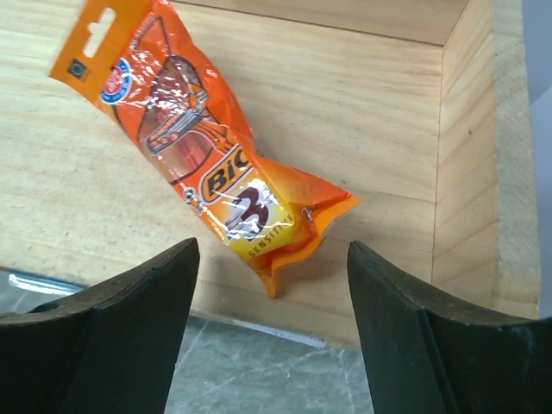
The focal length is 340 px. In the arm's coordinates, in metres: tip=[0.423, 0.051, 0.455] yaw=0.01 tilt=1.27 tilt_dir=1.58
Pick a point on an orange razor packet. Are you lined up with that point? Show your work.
Orange razor packet: at (148, 77)
Spot straight below the gripper: (270, 247)
Gap right in the picture ≈ -0.054 m
Gap up in the picture ≈ 0.069 m
Picture right, in the arm's axes = (cos(yaw), sin(yaw)) = (cos(0.01), sin(0.01)) = (1.000, 0.010)
Picture up, in the arm's axes = (-sin(yaw), cos(yaw)) = (-0.010, 1.000)
Move = gap right · picture right + gap up · picture up = -0.054 · (1.000, 0.010) + 0.069 · (-0.010, 1.000) = (-0.055, 0.068) m
Goal = tip + move = (0.423, 0.051) + (-0.055, 0.068) = (0.368, 0.119) m
Distance to move = √((-0.055)² + 0.068²) = 0.087 m
Lined up (within 0.02 m)? 0.087 ≥ 0.02, so no
